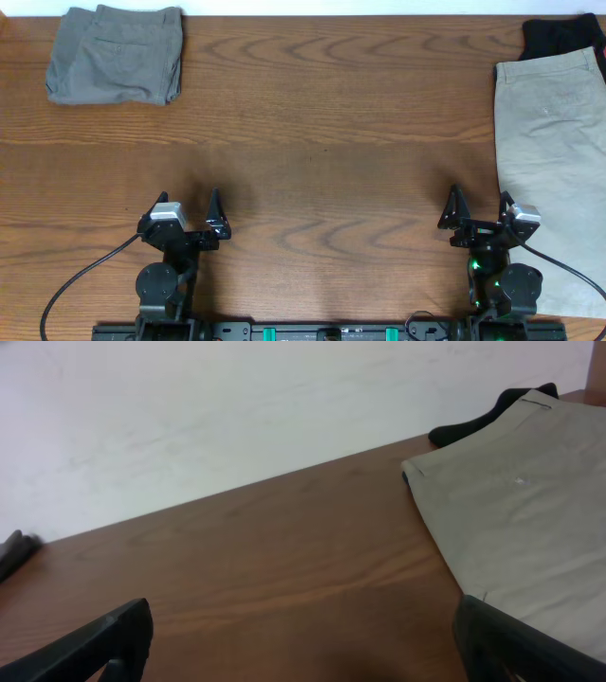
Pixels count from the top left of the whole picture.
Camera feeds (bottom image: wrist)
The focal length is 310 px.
From the viewpoint of this photo, the beige shorts seen at <530, 511> are 11 inches away.
Seen from the camera, the spot at pixel <235, 646> lies at a depth of 12 inches.
The distance from the camera to the spot at pixel <388, 401> comes out to 22 inches.
The depth at the spot at pixel <30, 428> is 22 inches.
The spot at pixel <104, 401> is at a depth of 21 inches.
Comparing the spot at pixel <73, 661> and the spot at pixel <453, 358>, the more distant object is the spot at pixel <453, 358>.
From the viewpoint of this photo, the spot at pixel <114, 587> is 17 inches away.
